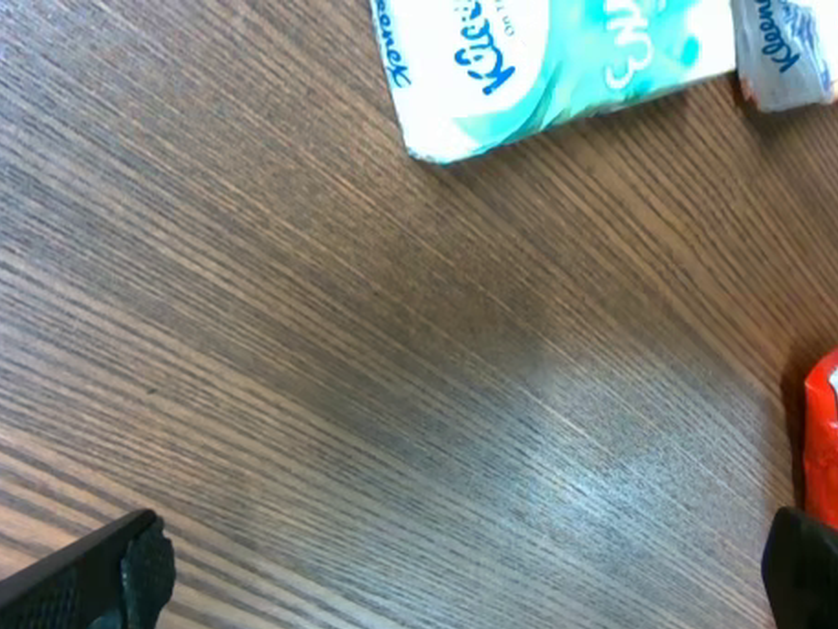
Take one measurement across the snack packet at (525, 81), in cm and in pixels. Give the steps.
Actual size: about 6.6 cm
Edges: (389, 81), (695, 81)
Size in the image = 695 - 389 = 306 px
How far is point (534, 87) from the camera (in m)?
0.11
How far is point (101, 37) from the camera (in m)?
0.11
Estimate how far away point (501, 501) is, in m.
0.17
